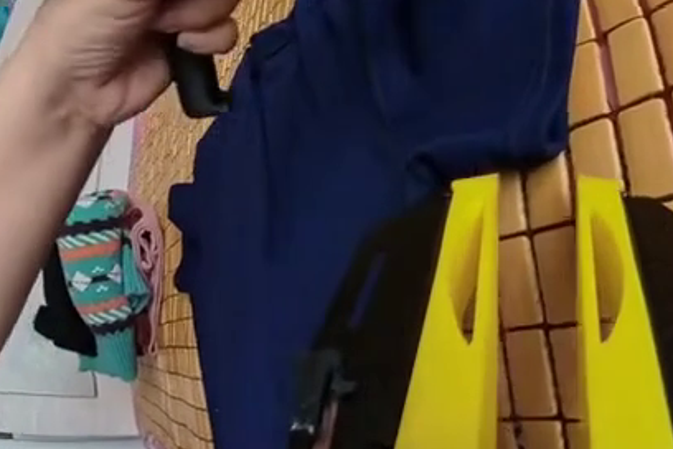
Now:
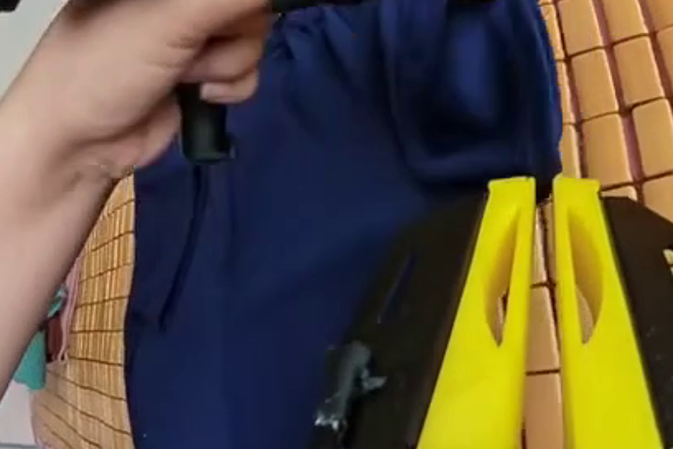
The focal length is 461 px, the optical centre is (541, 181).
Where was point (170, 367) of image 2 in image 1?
[232, 342]
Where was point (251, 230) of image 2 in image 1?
[287, 206]
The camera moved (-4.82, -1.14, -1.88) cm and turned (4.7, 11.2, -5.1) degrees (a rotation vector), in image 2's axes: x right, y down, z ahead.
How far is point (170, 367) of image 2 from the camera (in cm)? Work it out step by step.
In image 1: (232, 342)
Lens distortion: too large to triangulate
Depth ≈ 30.8 cm
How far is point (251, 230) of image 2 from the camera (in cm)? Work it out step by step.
In image 1: (287, 206)
Lens distortion: too large to triangulate
Depth ≈ 30.7 cm
